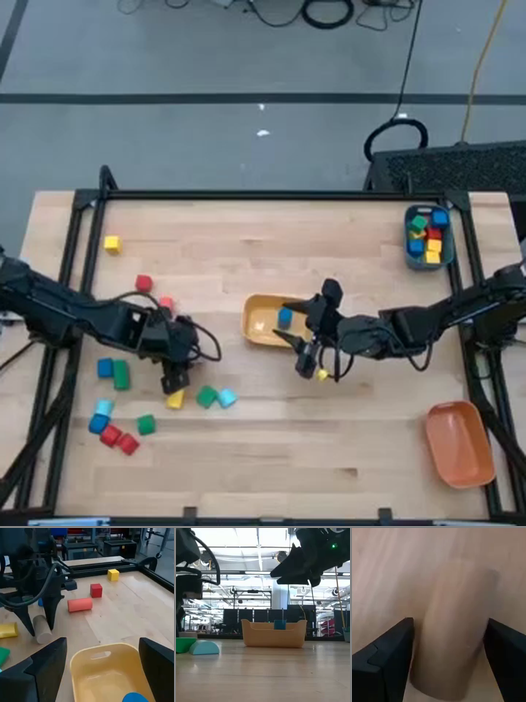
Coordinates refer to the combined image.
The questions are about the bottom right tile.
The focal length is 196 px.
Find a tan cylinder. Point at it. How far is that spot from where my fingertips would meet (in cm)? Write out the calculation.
Where the fingertips would meet: at (446, 629), depth ≈ 11.0 cm
Tan cylinder: at (456, 593), depth ≈ 9.0 cm
Ahead = object depth - fingertip depth = 9.0 - 11.0 = -2.0 cm
Right of the fingertips ≈ 0.3 cm
Down from the fingertips ≈ -2.0 cm
Total distance = √(ahead² + right² + down²) = √((-2.0)² + 0.3² + (-2.0)²) = 2.8 cm
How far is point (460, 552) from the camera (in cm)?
11.3
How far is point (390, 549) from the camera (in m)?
0.109
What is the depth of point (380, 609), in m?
0.108
